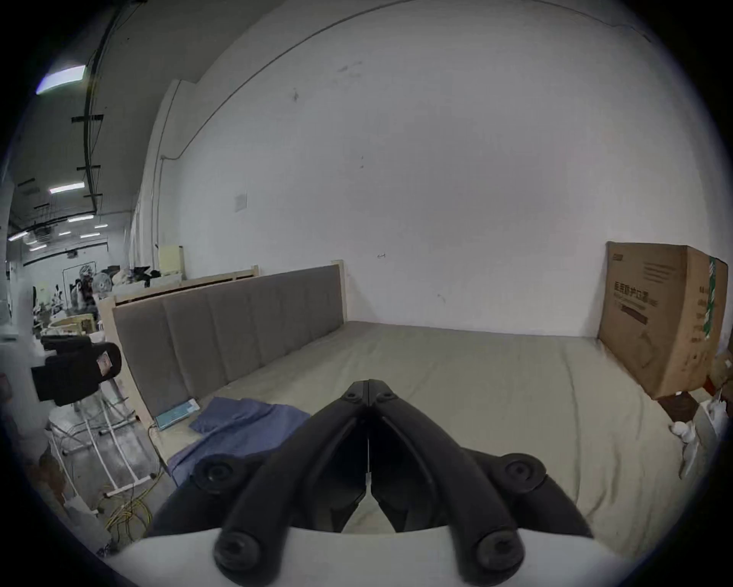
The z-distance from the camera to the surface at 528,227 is 805 mm.
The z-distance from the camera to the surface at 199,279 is 1209 mm.
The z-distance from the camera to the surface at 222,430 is 407 mm.
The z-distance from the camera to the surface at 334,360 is 830 mm.
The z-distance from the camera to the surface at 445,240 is 1015 mm.
